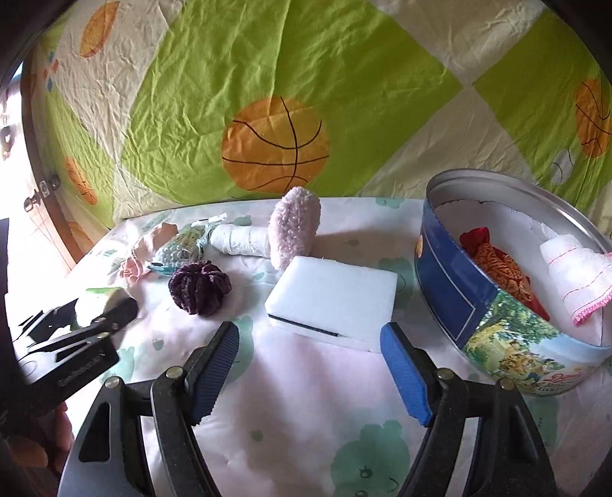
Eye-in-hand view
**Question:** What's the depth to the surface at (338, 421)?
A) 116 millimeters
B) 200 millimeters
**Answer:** A)

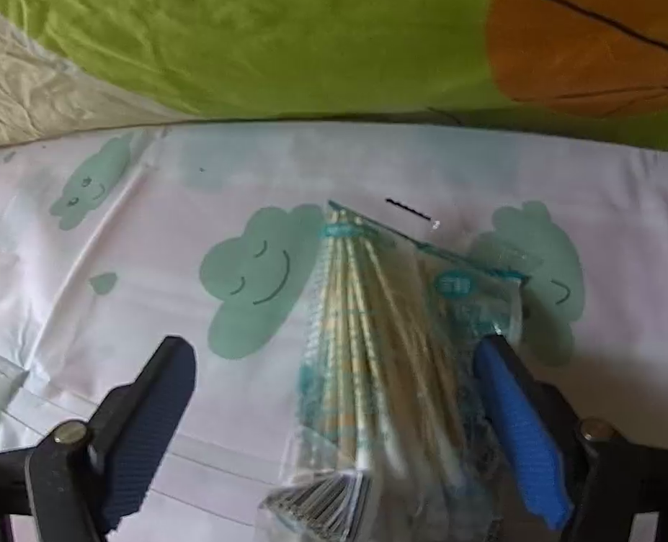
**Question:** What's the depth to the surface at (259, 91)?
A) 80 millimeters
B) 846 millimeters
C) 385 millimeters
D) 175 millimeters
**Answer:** D)

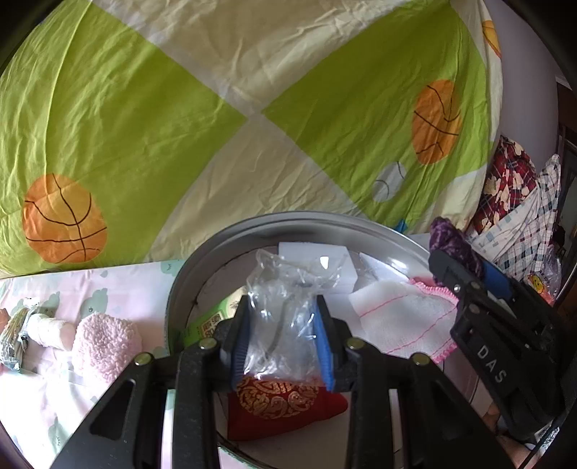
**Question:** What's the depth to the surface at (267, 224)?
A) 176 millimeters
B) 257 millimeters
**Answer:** B)

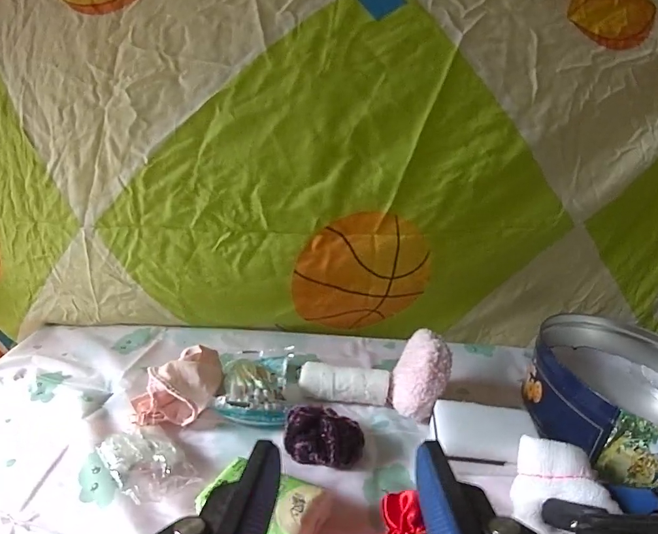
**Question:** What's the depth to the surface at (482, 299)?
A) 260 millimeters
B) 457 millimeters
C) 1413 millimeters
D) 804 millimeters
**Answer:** B)

